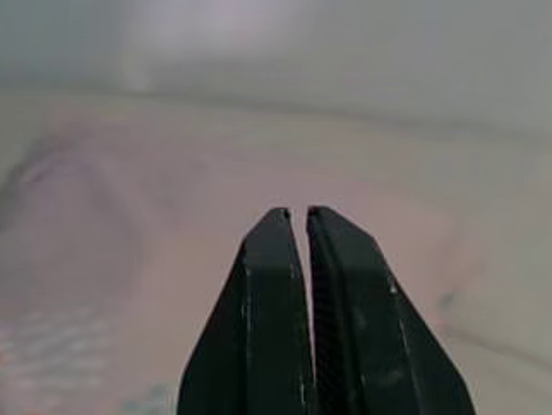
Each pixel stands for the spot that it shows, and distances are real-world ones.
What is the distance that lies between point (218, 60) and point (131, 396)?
0.635 metres

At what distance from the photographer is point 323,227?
99 mm

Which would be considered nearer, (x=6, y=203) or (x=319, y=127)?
(x=6, y=203)

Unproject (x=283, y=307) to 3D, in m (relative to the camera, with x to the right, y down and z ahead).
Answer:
(0.001, 0.012, 0.083)

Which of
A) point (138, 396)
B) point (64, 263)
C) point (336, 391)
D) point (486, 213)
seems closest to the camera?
point (336, 391)

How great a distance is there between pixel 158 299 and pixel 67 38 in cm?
57.9

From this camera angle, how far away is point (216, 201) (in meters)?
0.497

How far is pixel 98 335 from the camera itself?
1.195 ft

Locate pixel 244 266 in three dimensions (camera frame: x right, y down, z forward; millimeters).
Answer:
(-4, 8, 90)

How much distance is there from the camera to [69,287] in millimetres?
400

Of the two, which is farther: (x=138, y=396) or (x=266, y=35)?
(x=266, y=35)

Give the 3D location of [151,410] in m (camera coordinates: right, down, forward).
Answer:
(-0.058, 0.095, 0.330)

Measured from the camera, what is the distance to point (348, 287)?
0.283ft

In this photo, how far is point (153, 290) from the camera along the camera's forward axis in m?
0.399

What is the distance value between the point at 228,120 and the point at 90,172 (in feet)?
1.387

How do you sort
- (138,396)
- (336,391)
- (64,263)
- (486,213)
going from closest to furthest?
(336,391), (138,396), (64,263), (486,213)

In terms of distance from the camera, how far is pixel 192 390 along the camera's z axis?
3.02 inches

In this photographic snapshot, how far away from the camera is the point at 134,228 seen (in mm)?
451

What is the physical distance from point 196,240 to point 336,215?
359 mm

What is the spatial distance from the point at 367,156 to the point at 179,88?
10.49 inches

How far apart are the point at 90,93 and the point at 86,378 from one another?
0.628 m

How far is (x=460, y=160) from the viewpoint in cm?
90.4
